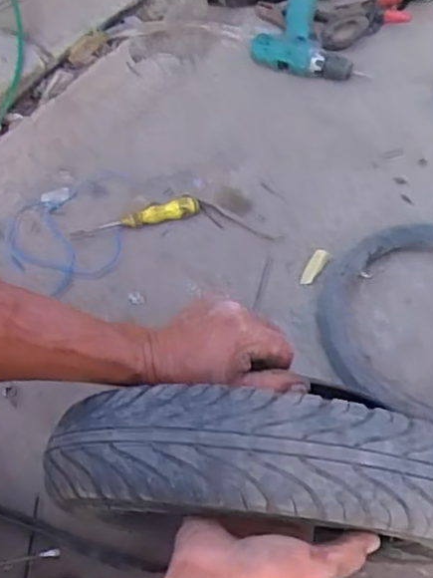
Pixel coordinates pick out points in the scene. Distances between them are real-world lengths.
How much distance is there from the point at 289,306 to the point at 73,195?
1.305 feet

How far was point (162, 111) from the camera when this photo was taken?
121.4 cm

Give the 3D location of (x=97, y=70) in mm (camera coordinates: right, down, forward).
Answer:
(-227, -414, 1272)

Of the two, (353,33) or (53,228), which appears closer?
(53,228)

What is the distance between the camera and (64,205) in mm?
1065

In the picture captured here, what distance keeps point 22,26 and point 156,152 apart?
482 mm

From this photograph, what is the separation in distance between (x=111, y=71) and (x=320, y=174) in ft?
1.552

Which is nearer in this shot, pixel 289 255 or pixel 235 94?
pixel 289 255

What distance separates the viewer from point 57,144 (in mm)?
1161

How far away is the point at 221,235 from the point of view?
103.2cm

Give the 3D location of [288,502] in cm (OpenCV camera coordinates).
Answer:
(4.6, 13.7, 43.1)

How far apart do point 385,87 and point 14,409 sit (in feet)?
2.711

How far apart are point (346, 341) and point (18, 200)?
0.567 m

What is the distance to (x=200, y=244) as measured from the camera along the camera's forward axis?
3.369 ft

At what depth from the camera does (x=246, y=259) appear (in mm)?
1009

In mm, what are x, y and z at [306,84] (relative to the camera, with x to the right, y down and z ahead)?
(161, -370, 1243)

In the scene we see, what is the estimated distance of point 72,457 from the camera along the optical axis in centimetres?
50.2

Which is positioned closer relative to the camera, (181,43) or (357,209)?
(357,209)

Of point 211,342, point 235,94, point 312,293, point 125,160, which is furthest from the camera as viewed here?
point 235,94

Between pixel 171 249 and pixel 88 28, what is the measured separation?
0.614 metres

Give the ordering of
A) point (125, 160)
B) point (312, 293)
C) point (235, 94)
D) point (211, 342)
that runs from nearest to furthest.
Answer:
point (211, 342) < point (312, 293) < point (125, 160) < point (235, 94)

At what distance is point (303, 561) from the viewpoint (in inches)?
16.73

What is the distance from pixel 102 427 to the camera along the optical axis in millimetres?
491
